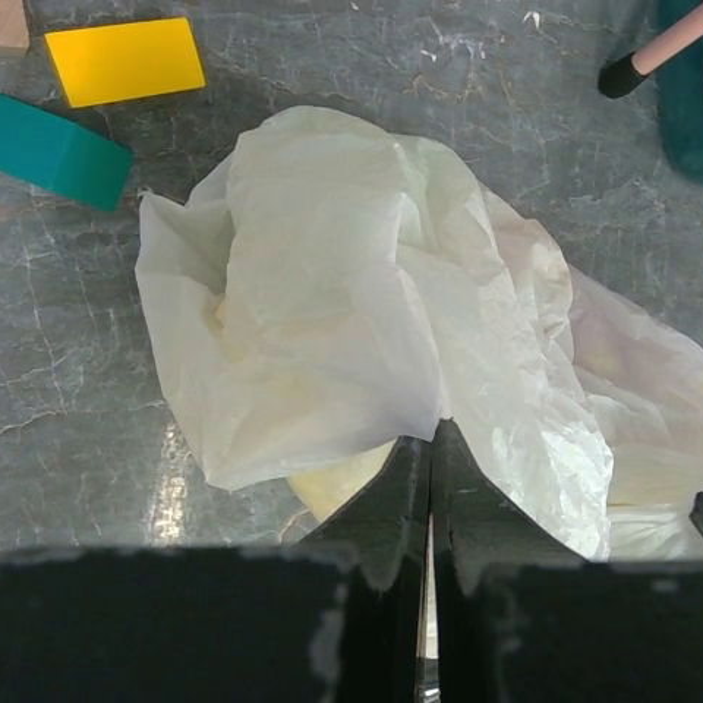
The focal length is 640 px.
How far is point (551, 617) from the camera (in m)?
0.03
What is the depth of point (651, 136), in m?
0.42
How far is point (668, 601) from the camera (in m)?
0.03
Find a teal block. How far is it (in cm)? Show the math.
Pixel: (31, 145)
Endpoints: (39, 185), (65, 118)
Apparent size = √((65 - 39)² + (185 - 118)²) = 72 px
True size ≈ 2.5 cm
Depth = focal length × true size / apparent size = 640 × 2.5 / 72 = 22.2 cm
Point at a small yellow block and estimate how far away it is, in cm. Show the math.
Pixel: (122, 62)
Endpoints: (56, 71), (195, 49)
Apparent size = √((195 - 56)² + (71 - 49)²) = 141 px
True size ≈ 4.9 cm
Depth = focal length × true size / apparent size = 640 × 4.9 / 141 = 22.2 cm
